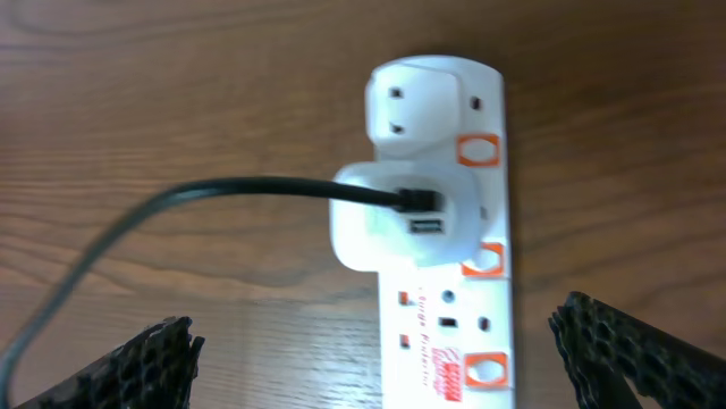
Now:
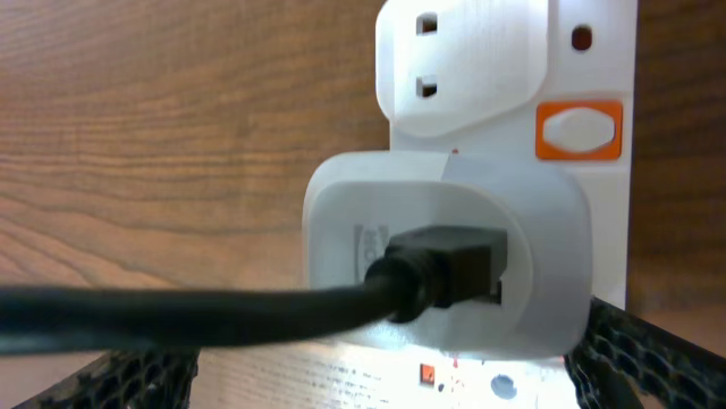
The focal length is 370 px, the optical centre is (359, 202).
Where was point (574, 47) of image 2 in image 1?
[472, 107]
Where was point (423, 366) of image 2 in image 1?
[400, 293]
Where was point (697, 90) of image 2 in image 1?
[536, 129]
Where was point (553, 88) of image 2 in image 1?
[463, 127]
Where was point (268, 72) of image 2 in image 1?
[283, 116]
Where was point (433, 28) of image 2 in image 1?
[398, 95]
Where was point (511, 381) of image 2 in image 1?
[452, 292]
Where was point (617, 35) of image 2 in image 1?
[493, 101]
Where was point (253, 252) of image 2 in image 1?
[272, 243]
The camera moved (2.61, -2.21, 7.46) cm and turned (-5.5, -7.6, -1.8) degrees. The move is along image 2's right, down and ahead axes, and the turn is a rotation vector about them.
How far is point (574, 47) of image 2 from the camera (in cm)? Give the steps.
In image 1: (472, 107)
Lens distortion: small
Corrected for the turn = (472, 107) rotated by (5.5, 7.6, 1.8) degrees = (537, 67)
Disparity in x = 537 - 574 = -37 px
Pixels from centre = 537 - 359 = 178 px
Depth = (focal length * move right - pixels from centre * move ahead) / disparity = (370 * 2.61 - 178 * 7.46) / (-37) = (965.7 - 1327.88) / (-37) = -362.18 / (-37) = 9.8 cm
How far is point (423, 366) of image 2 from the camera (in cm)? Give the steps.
In image 1: (400, 293)
Lens distortion: small
Corrected for the turn = (400, 293) rotated by (5.5, 7.6, 1.8) degrees = (447, 260)
Disparity in y = 260 - 366 = -106 px
Pixels from centre = 260 - 202 = 58 px
Depth = (focal length * move down - pixels from centre * move ahead) / disparity = (370 * (-2.21) - 58 * 7.46) / (-106) = (-817.7 - 432.68) / (-106) = -1250.38 / (-106) = 11.8 cm
